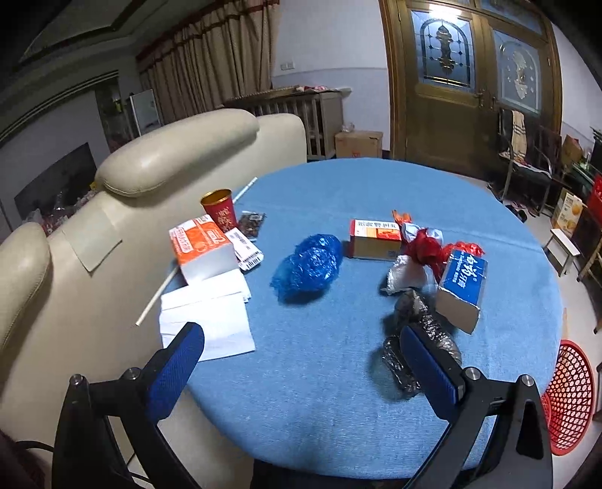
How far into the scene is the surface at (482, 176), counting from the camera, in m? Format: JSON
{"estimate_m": 1.969}

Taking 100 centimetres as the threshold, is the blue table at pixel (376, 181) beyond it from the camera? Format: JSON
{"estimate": false}

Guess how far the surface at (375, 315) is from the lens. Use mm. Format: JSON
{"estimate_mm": 286}

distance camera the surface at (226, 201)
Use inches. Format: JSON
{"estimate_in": 16.9}

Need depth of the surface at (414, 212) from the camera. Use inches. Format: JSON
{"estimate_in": 18.0}

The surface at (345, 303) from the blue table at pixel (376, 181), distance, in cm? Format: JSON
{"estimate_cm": 42.3}

